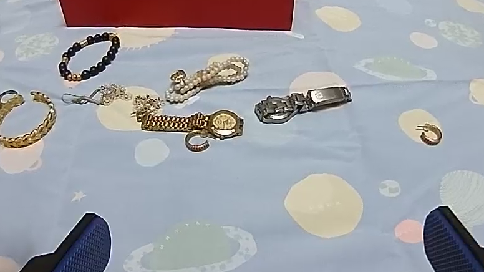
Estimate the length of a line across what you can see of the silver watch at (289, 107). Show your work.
Real size: about 7.5 cm
Endpoints: (254, 113), (351, 97)
Apparent size = sqrt((351 - 254)^2 + (113 - 97)^2) = 98 px
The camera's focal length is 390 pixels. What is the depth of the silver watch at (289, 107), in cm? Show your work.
Depth = focal length * real size / apparent size = 390 * 7.5 / 98 = 29.8 cm
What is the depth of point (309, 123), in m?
0.277
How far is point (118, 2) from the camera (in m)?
0.346
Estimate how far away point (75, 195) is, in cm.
22.4
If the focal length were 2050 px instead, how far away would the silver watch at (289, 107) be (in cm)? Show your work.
Depth = focal length * real size / apparent size = 2050 * 7.5 / 98 = 156.9 cm
